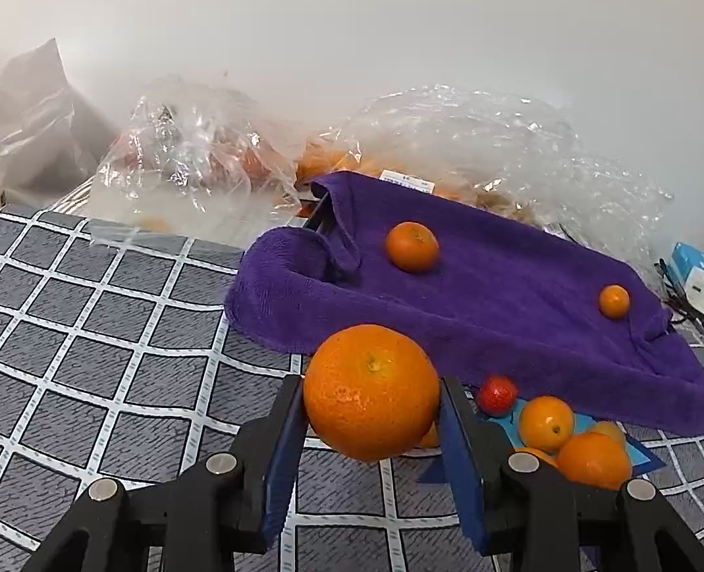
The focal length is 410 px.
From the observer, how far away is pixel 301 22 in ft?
1.344

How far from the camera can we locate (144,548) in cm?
6.3

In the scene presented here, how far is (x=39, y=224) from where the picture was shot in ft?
0.734

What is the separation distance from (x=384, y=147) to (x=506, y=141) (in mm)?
150

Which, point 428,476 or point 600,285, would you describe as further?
point 600,285

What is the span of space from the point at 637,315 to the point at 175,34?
2.020 feet

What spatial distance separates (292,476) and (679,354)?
1.077 ft

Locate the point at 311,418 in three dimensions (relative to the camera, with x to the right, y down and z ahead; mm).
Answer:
(-11, 36, 105)

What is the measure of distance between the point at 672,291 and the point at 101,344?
0.609m

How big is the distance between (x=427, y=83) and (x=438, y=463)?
0.432 metres

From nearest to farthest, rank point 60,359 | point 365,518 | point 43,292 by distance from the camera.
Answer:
point 365,518 < point 60,359 < point 43,292

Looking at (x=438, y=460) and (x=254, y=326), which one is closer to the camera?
(x=438, y=460)

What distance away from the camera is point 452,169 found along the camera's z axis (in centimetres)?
43.6

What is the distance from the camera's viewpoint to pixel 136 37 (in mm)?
411

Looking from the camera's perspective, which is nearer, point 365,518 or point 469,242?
point 365,518

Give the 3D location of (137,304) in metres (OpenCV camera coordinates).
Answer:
(-0.123, 0.011, 0.211)

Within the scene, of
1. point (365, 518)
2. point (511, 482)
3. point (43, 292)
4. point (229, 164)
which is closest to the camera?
point (511, 482)

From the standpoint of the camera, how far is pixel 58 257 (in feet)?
0.704

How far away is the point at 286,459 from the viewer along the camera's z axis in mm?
85

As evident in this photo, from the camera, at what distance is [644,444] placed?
20.0 cm

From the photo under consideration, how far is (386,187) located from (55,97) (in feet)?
1.322

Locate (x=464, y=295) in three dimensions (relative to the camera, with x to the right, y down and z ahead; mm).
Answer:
(84, 7, 295)

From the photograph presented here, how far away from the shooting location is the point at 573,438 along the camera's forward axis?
0.167 metres
